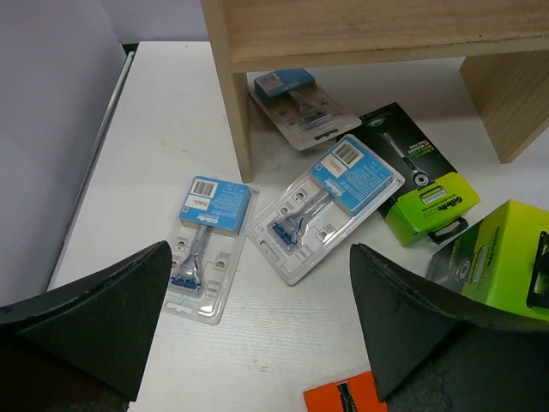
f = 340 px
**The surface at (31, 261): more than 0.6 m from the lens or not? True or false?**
False

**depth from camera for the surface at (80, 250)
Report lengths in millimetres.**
463

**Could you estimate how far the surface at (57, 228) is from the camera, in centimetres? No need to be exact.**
51

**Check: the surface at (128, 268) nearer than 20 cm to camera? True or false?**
True

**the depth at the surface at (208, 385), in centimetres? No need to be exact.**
38

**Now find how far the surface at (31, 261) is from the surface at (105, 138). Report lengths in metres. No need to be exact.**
0.22

